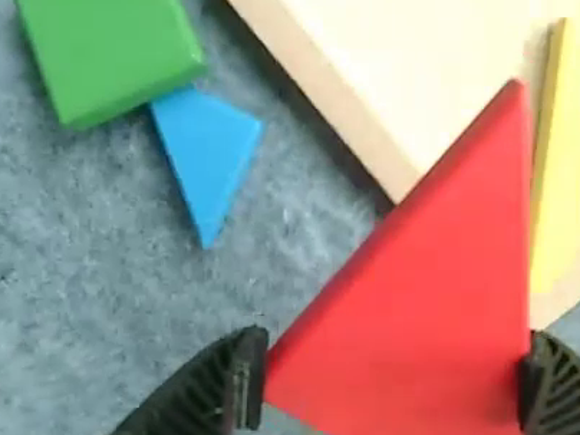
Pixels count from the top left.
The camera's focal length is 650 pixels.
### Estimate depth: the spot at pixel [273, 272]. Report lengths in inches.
6.7 inches.

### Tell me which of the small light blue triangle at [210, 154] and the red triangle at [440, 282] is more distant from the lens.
The small light blue triangle.

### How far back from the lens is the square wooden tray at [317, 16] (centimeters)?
15.9 centimeters.

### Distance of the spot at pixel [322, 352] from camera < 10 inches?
Yep.

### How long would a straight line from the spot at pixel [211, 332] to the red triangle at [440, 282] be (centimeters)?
8.5 centimeters.

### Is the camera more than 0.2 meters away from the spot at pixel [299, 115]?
Nope.

